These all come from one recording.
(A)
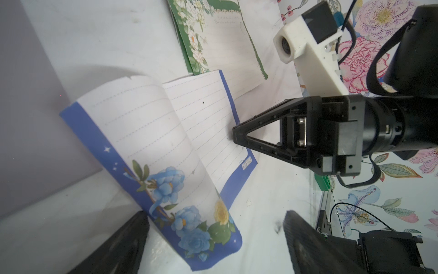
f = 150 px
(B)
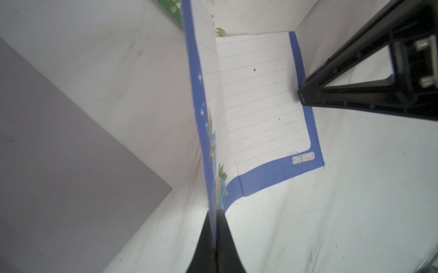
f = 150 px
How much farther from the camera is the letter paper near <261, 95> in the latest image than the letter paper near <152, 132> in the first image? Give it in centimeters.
4.9
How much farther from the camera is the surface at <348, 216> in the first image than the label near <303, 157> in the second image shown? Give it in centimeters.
41.3
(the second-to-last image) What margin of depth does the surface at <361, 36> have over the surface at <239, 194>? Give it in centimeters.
28.3
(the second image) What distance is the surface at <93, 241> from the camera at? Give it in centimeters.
12.2
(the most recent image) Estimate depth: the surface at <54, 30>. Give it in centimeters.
11.2
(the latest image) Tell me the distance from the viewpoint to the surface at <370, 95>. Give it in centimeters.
10.7
